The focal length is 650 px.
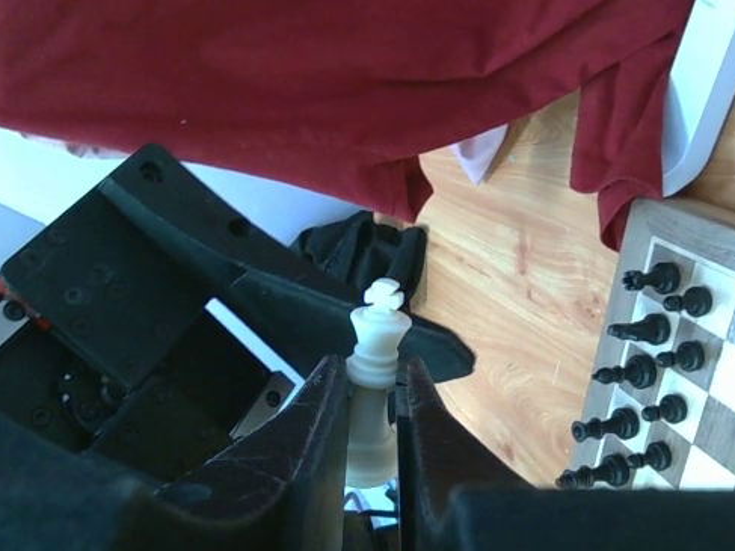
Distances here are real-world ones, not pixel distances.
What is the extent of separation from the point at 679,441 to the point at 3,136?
68.4 cm

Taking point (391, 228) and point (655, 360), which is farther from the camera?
point (391, 228)

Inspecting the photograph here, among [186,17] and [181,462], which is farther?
[186,17]

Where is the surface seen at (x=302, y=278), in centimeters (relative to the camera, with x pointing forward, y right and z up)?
(18.5, -1.8, -0.1)

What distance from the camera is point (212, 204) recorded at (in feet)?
0.66

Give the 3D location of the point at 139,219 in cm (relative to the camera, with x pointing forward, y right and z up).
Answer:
(20.0, -6.9, 1.7)

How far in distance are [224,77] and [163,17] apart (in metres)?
0.05

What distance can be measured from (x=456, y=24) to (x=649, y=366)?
0.24 m

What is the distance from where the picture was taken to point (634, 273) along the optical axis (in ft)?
1.09

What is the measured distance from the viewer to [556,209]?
1.559 feet

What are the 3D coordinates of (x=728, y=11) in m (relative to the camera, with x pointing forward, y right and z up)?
(0.305, 0.175, 0.128)

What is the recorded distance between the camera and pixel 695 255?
0.33 m

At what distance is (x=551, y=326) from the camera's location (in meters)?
0.49

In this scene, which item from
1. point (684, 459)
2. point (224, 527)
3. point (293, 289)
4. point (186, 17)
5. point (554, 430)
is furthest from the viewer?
point (554, 430)

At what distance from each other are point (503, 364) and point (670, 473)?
21.5cm

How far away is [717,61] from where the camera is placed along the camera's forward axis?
0.31 meters

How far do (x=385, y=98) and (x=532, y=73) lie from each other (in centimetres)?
9.4

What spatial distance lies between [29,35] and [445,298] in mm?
417

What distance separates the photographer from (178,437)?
0.20 meters

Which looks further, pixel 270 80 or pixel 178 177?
pixel 270 80

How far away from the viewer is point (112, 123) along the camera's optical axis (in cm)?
39.2

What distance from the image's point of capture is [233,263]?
7.48 inches

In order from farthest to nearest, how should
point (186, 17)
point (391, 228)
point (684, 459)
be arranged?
point (391, 228)
point (186, 17)
point (684, 459)
